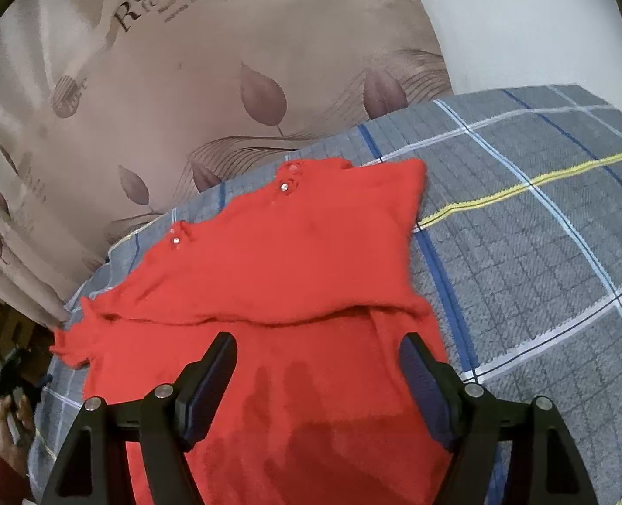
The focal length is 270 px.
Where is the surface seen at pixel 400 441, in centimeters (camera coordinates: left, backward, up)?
(-3.9, -9.1, -8.1)

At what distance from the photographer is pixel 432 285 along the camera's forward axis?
14.3cm

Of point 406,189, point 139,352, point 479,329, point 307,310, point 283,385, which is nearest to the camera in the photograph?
point 479,329

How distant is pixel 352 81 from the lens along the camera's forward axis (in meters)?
0.28

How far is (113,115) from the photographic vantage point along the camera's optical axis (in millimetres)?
286

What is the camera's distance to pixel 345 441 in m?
0.10

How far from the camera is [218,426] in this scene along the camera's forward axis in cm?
13.0

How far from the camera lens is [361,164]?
0.882 ft

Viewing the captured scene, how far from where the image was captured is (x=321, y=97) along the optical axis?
11.62 inches

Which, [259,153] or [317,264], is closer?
[317,264]

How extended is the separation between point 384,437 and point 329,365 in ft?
0.16

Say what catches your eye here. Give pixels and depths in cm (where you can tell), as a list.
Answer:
- small red knit sweater (293,266): 18.2 cm
- grey plaid bed cover (559,239)
- white wall (528,25)

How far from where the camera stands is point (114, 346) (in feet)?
0.79

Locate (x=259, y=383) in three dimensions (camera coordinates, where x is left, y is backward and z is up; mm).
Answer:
(31, -143, -76)

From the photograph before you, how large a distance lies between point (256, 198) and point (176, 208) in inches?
7.63

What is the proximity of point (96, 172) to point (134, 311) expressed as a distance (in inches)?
11.72

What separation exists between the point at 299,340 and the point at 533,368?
0.427ft

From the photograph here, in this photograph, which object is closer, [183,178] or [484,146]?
[484,146]
